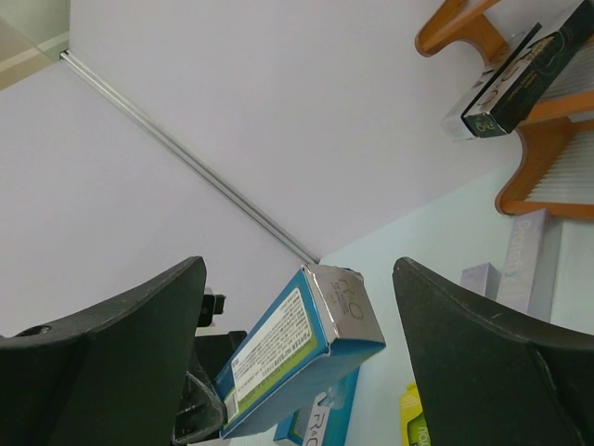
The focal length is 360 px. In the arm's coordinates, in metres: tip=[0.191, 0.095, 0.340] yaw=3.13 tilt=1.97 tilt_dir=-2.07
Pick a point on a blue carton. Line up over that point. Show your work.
Blue carton: pixel (316, 334)
Where the gripper would land: below the image
Error right in the image: about -0.027 m
Error up in the image: about 0.021 m
Image right, in the arm's axes = (cos(yaw), sin(yaw)) = (cos(3.13), sin(3.13)) = (-1.000, 0.012)
Image up, in the arm's axes = (-sin(yaw), cos(yaw)) = (-0.012, -1.000)
Move = error right * image right + error up * image up = -0.027 * (-1.000, 0.012) + 0.021 * (-0.012, -1.000) = (0.027, -0.021) m
New position = tip + move = (0.191, 0.095) + (0.027, -0.021) = (0.218, 0.074) m
Length of the move = sqrt(0.027^2 + (-0.021)^2) = 0.034 m
Lined up before the move (within 0.02 m)? 0.034 >= 0.02, so no
